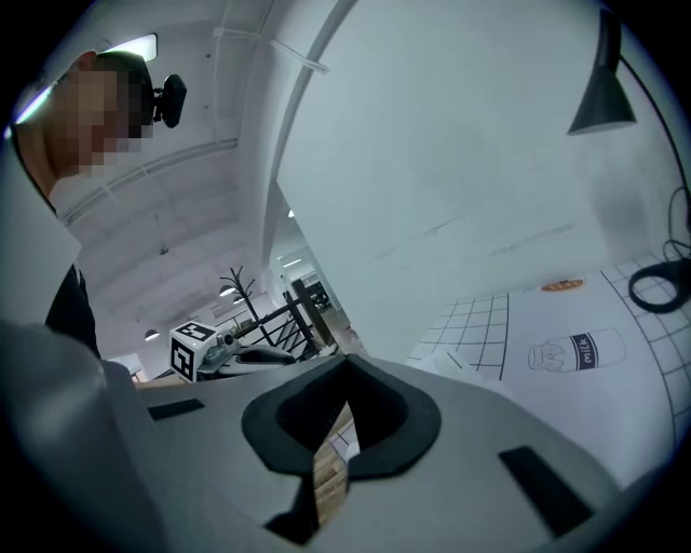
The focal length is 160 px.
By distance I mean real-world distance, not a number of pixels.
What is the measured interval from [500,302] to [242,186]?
3.270 meters

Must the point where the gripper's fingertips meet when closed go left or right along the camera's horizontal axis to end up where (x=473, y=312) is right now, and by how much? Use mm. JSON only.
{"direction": "right", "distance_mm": 406}

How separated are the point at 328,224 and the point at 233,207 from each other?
11.361 feet

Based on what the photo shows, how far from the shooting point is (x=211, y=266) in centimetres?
417.1

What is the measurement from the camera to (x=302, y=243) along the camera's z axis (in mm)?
4796

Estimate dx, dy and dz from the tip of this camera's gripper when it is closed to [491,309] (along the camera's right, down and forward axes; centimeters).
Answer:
(44.0, 4.7, 29.0)

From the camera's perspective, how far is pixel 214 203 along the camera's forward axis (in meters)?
2.621

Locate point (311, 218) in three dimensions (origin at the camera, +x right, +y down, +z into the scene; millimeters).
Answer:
(-278, -431, 1162)

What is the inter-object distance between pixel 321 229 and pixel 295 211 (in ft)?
1.305

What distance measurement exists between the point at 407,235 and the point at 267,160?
54.70 inches

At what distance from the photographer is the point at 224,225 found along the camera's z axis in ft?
11.132

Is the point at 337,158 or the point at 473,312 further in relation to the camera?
the point at 337,158

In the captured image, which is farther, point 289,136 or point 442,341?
point 289,136

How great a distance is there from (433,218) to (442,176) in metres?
0.148

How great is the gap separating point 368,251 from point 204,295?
6.528 meters

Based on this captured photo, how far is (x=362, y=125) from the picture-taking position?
1.777 ft

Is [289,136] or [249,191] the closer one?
[289,136]

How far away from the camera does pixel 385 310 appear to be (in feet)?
3.144

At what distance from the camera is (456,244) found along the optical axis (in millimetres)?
505

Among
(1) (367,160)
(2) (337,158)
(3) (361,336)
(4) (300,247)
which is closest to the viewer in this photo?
(1) (367,160)

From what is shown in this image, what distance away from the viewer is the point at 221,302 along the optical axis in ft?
16.170

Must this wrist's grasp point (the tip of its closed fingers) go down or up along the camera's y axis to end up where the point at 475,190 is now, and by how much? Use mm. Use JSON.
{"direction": "up", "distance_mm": 312}

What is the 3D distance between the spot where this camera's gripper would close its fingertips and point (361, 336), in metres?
1.351

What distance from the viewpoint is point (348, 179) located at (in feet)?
2.432

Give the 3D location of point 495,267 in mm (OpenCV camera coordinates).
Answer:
(475, -30, 425)

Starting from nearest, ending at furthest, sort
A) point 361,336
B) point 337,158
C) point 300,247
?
point 337,158 < point 361,336 < point 300,247

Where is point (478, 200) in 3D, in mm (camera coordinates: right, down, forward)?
(394, -231, 390)
